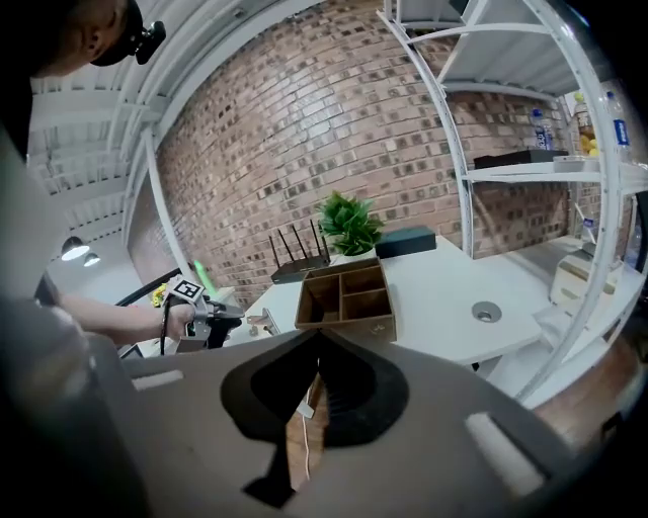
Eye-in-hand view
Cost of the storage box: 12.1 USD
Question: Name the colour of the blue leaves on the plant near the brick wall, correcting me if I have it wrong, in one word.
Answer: Green

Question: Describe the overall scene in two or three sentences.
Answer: A gripper's dark jaws point toward a white table holding a brown compartmented box, a green plant and a black device with upright antennas. Behind the table is a brick wall, with a white shelving unit holding bottles on the right. On the left, part of a person is visible, with a hand on a device that has a black-and-white square marker.

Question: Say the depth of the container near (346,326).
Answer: Approximately 10.3 inches

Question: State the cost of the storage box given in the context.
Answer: The storage box costs 12.1 USD.

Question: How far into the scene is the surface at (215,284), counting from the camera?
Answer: Approximately 51.5 inches

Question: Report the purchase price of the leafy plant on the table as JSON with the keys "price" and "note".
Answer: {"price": null, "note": "The price can't be told from the photo."}

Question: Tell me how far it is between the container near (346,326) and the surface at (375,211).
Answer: Approximately 22.0 inches

